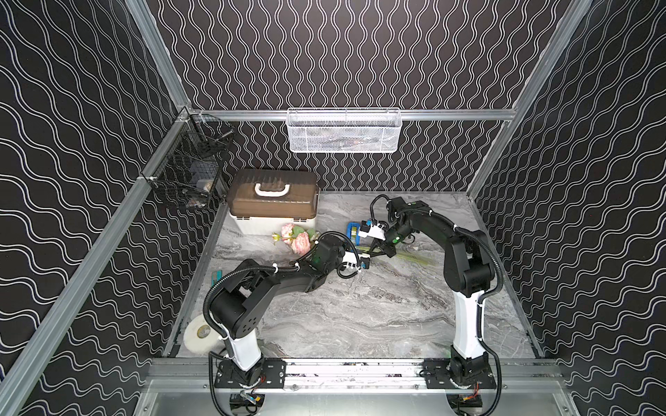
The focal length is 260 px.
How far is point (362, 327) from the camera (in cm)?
84.6
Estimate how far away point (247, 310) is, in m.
0.475
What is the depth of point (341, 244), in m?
0.736
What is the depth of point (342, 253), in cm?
74.5
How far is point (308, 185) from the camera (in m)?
0.950
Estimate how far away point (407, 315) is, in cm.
87.2
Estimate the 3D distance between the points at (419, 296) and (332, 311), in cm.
31.3
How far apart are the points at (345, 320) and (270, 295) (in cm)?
44.1
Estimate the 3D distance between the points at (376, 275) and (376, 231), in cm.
20.1
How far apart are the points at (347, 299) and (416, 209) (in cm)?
39.8
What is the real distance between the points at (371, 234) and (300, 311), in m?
0.357
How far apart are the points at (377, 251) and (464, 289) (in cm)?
36.4
